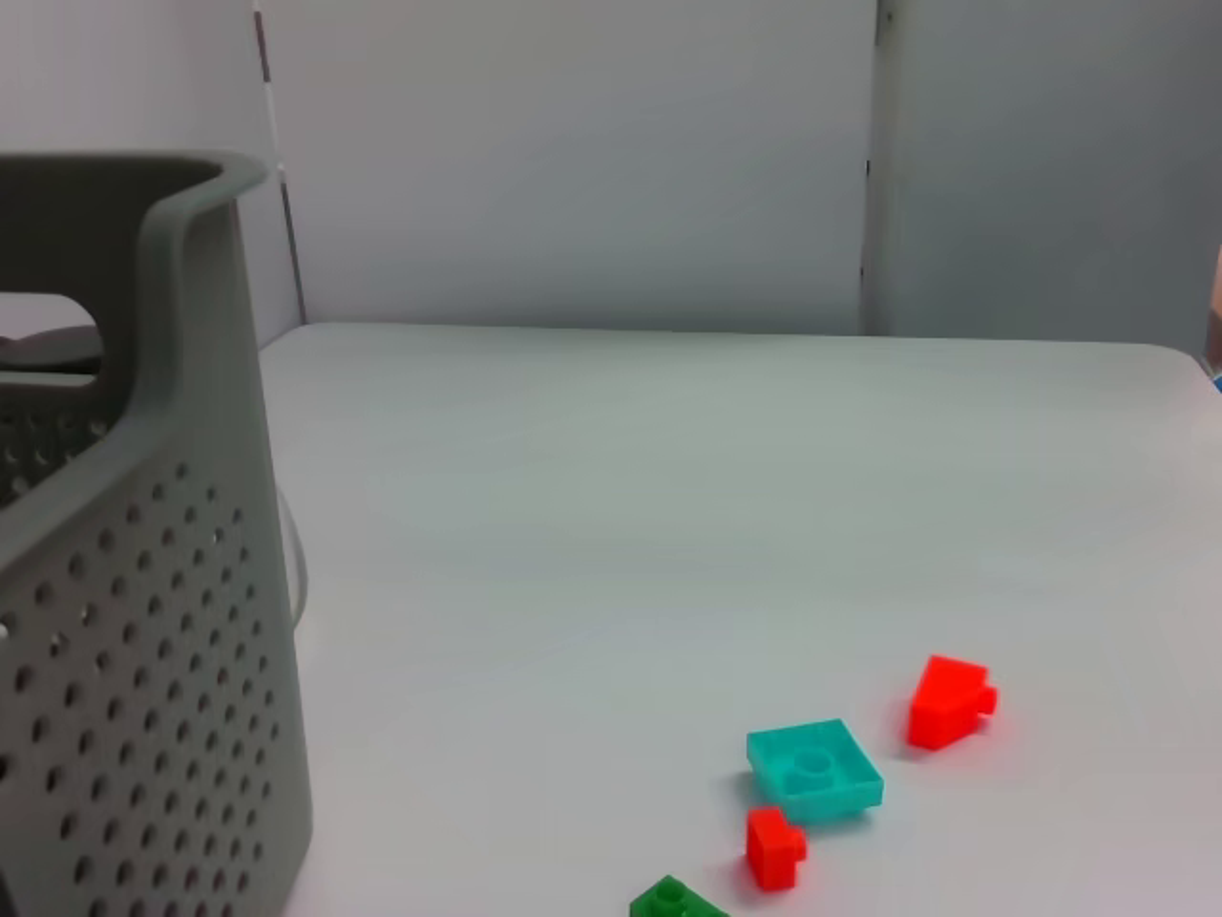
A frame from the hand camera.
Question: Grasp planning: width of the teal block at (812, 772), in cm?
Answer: 3 cm

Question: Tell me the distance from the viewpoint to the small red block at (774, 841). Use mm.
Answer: 316 mm

